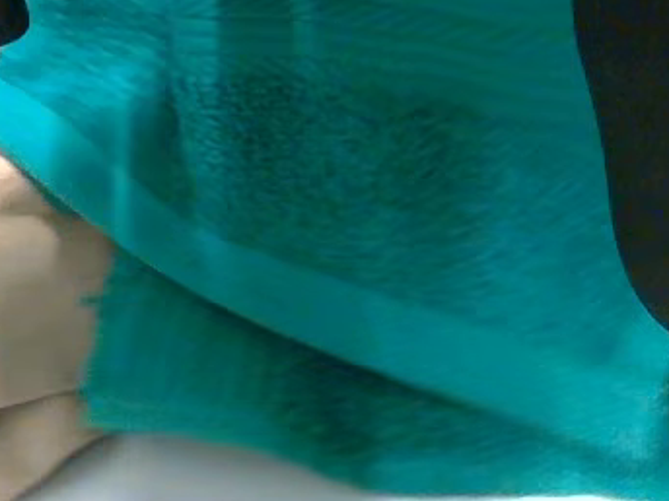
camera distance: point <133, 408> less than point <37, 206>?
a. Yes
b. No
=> a. Yes
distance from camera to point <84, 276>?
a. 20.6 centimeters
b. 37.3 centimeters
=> a. 20.6 centimeters
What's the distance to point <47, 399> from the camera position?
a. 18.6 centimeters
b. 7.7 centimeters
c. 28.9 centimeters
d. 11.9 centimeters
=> a. 18.6 centimeters
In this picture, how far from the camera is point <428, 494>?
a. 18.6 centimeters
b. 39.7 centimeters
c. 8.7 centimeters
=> a. 18.6 centimeters
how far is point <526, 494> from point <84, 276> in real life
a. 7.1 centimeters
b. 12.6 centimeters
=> b. 12.6 centimeters
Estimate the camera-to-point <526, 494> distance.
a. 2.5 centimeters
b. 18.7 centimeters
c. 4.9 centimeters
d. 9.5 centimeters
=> b. 18.7 centimeters
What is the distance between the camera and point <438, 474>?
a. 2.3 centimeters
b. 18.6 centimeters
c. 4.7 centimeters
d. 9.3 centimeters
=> b. 18.6 centimeters
